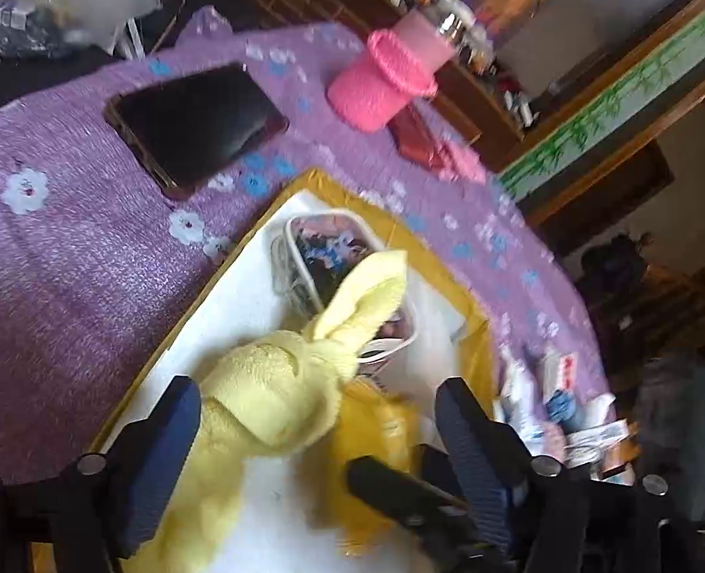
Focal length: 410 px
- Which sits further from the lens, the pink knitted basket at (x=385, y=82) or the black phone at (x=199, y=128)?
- the pink knitted basket
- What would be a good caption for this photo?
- A robot gripper reaches over a table where a soft yellow cloth lies on a white board with yellow edges.
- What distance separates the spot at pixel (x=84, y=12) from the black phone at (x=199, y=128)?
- around 66 cm
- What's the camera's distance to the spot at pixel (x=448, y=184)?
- around 56 cm
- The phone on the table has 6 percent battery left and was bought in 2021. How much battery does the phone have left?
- The phone has 6 percent battery left.
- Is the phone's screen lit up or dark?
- The phone's screen is dark.
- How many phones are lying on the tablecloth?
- Just one
